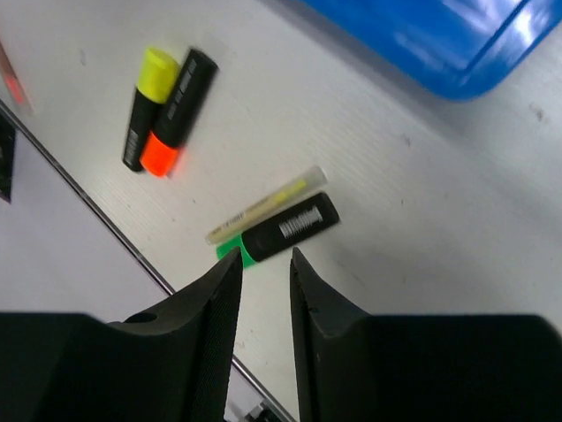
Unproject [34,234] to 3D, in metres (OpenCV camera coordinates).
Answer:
(-0.327, 0.032, 0.452)

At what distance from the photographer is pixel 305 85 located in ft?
0.714

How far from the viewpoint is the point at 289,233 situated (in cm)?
23.9

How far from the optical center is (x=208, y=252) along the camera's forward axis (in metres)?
0.302

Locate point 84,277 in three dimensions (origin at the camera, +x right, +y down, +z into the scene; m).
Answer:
(-0.240, 0.081, 0.417)

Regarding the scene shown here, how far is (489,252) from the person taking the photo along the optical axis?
0.192m

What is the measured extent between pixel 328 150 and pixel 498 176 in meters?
0.096

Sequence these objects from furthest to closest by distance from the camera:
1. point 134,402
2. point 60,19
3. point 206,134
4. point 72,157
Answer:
point 72,157, point 60,19, point 206,134, point 134,402

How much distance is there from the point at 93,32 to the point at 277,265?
25.5 cm

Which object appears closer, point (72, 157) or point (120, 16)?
point (120, 16)

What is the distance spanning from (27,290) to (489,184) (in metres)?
0.608

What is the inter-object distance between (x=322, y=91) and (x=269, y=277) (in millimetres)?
145

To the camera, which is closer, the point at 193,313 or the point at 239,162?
the point at 193,313

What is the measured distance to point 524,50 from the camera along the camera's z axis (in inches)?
3.88

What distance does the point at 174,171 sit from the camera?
0.969 ft

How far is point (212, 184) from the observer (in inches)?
10.97

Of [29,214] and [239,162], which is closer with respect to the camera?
[239,162]

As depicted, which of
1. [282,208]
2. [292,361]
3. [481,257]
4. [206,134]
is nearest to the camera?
[481,257]

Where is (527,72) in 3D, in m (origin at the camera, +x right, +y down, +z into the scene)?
(0.116, -0.065, 0.162)

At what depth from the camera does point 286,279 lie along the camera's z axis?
0.268 meters

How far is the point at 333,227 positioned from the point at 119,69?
226 millimetres

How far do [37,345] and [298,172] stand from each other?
0.695 feet

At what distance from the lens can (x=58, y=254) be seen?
0.433 meters
